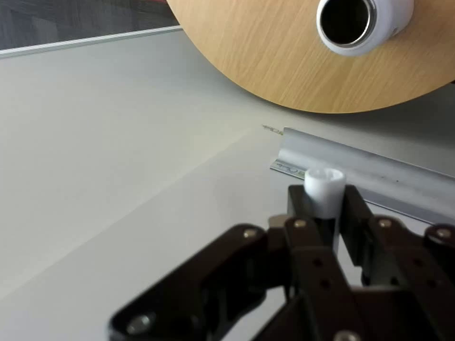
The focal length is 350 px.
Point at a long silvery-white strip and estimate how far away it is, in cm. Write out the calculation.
Pixel: (433, 197)
Edge pixels: (392, 209), (406, 163)
Span in pixels = sqrt((406 - 392)^2 + (209 - 163)^2) = 48 px
Real span ≈ 6.2 cm
Distance = focal length * real span / span in pixels = 350 * 6.2 / 48 = 45.2 cm
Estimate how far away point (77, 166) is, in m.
0.485
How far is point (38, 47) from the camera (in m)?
0.935
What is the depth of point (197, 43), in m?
0.761
